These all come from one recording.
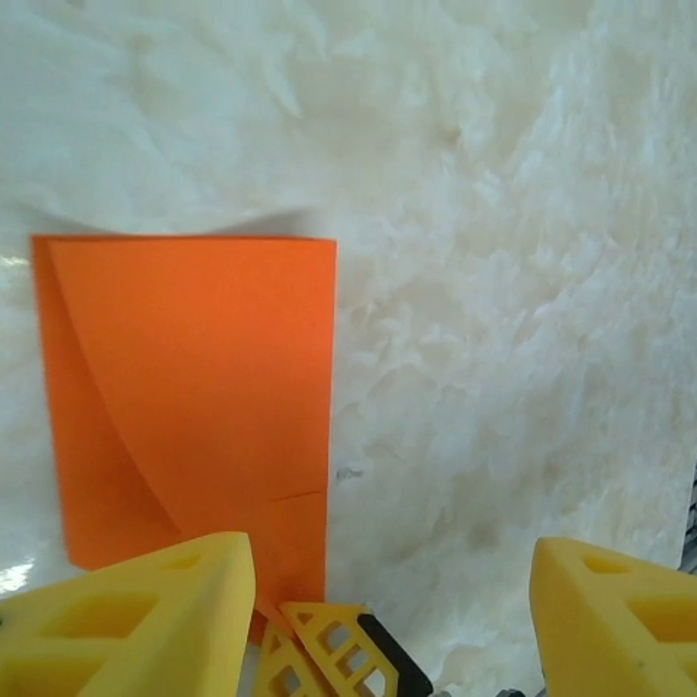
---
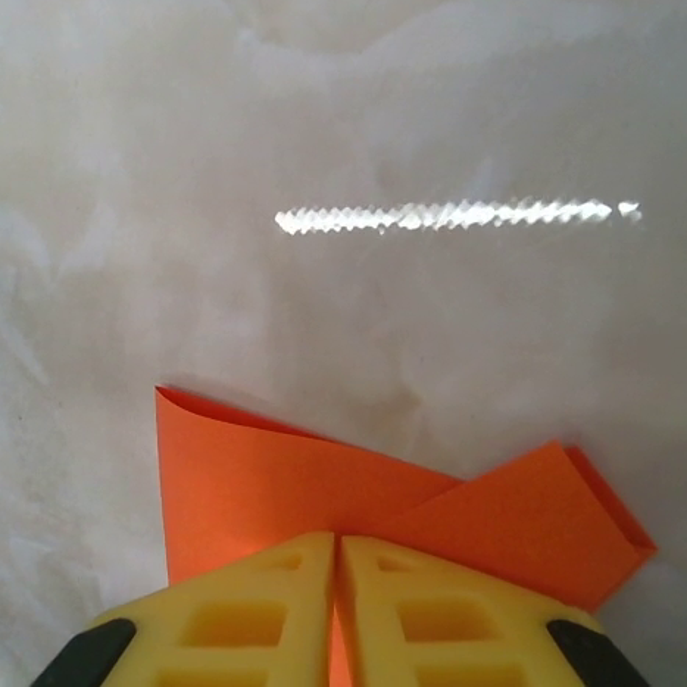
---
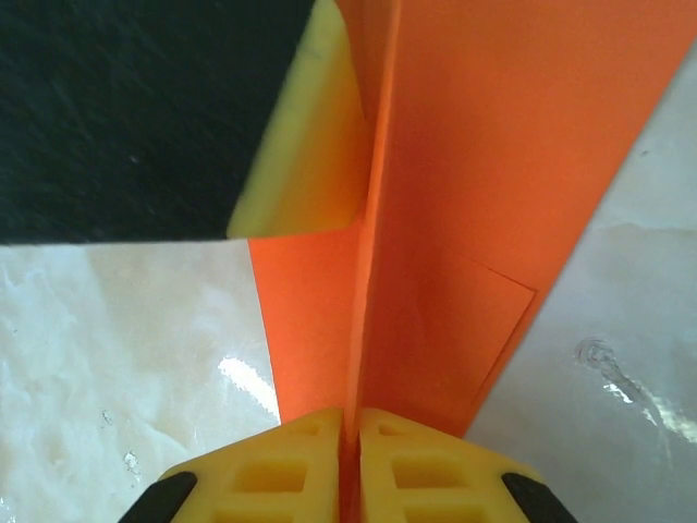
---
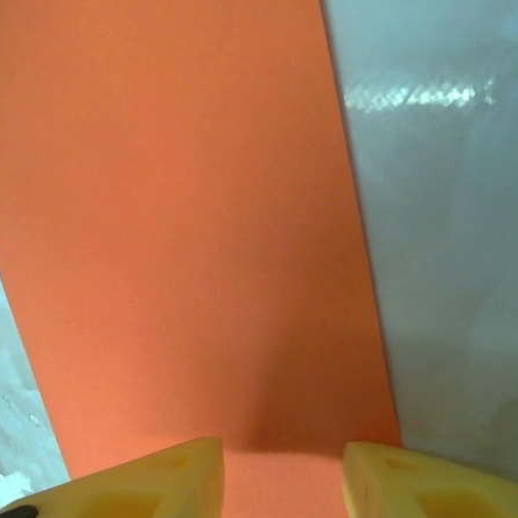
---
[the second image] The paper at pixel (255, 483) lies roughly two centimetres from the fingertips.
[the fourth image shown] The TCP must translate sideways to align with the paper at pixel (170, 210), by two centimetres to the left.
